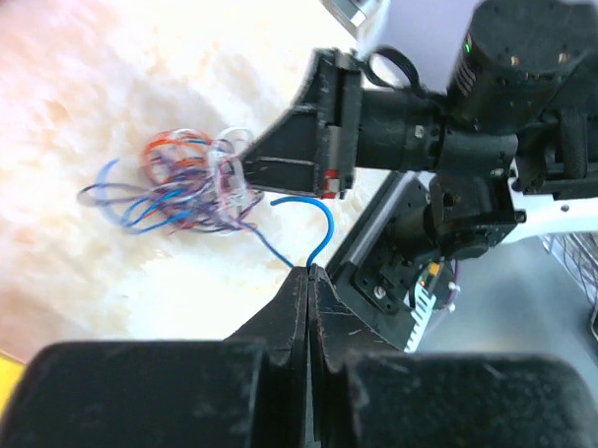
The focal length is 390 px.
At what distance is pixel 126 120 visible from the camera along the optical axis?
1.167 ft

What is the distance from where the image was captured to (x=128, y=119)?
0.357 meters

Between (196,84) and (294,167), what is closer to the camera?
(294,167)

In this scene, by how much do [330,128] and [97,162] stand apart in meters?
0.208

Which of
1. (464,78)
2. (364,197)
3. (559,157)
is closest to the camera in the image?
(464,78)

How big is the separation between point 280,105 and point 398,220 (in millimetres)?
199

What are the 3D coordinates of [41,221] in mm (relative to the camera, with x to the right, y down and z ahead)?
(-197, -2, 296)

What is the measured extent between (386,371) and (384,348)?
4.5 cm

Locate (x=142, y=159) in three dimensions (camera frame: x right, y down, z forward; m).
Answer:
(-0.142, -0.059, 0.352)

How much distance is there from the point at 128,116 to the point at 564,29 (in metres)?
0.336

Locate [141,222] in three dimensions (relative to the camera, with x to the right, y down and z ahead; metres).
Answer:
(-0.136, -0.002, 0.334)

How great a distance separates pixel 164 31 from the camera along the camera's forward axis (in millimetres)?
407

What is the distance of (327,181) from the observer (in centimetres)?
26.1

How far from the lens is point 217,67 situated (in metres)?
0.428

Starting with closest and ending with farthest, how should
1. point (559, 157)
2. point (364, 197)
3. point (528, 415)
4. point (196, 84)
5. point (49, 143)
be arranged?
1. point (528, 415)
2. point (559, 157)
3. point (49, 143)
4. point (196, 84)
5. point (364, 197)

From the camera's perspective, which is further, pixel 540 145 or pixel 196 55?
pixel 196 55

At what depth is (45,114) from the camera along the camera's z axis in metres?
0.322

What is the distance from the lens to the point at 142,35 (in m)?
0.392

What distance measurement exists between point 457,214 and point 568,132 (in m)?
0.143

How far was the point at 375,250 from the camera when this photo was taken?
452 millimetres

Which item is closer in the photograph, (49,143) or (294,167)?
(294,167)

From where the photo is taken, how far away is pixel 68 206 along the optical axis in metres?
0.309

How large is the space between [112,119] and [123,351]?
366 millimetres
